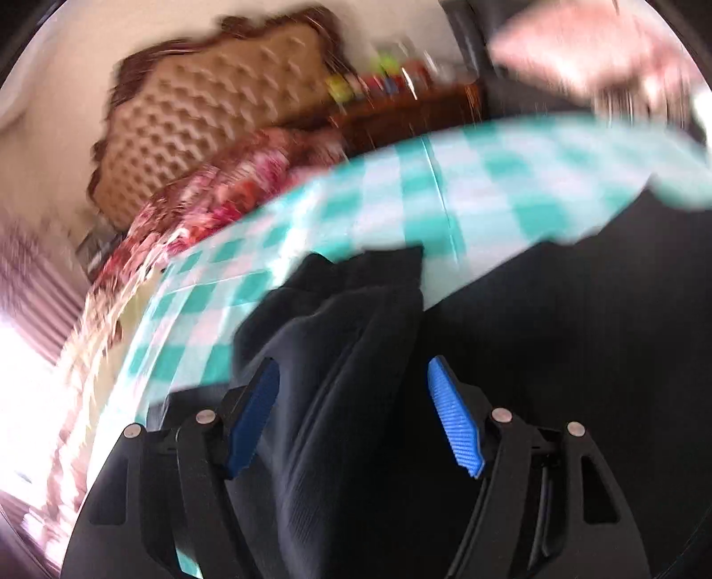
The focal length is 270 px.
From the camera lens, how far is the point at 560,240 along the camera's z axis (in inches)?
7.86

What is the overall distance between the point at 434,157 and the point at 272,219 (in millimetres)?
299

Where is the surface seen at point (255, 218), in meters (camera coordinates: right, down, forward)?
(-0.202, -0.148, 0.512)

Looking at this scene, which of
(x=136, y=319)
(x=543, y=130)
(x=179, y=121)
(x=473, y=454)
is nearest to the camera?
(x=473, y=454)

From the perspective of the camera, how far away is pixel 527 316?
167mm

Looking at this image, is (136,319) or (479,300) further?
(136,319)

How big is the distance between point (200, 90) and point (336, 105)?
2.378 feet

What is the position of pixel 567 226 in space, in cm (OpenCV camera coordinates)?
(20.6, -6.4, 20.4)

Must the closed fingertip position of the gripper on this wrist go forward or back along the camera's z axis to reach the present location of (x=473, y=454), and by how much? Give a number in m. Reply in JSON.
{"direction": "back", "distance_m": 0.070}

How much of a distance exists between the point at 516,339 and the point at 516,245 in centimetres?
10.0

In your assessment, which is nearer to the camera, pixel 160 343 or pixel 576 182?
pixel 576 182

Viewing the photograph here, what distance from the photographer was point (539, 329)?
0.158 meters

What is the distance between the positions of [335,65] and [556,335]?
1325 millimetres

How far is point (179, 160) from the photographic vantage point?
3.985 ft

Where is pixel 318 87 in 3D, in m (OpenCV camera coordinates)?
(-0.173, -0.944, 0.998)

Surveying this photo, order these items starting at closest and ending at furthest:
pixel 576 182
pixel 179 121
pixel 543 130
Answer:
pixel 576 182
pixel 543 130
pixel 179 121

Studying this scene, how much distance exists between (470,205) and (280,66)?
4.009ft

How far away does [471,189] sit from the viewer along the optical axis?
0.962ft

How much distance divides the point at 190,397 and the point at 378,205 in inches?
12.83

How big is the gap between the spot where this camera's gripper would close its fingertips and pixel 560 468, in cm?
10.1

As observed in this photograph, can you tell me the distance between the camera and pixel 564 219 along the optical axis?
210 millimetres

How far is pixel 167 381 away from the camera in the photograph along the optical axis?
30.0cm

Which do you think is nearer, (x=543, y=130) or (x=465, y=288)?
(x=465, y=288)

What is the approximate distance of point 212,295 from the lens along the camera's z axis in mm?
386

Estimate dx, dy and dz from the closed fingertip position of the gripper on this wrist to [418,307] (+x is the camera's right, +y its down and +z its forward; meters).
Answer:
(0.046, -0.025, 0.066)

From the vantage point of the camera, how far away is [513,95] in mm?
531

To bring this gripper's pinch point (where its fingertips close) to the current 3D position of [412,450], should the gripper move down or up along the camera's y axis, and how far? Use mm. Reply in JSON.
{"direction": "down", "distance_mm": 56}
